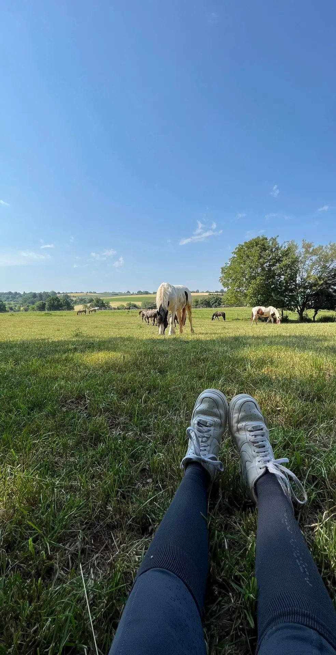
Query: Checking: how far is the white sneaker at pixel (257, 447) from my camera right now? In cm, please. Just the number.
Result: 62.2
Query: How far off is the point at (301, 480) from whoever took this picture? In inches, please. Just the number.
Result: 23.0
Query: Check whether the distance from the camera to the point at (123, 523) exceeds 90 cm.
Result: No
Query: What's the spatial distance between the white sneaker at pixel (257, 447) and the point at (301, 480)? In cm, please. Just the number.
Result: 9.9
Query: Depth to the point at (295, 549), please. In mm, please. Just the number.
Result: 482
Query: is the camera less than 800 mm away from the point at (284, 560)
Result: Yes
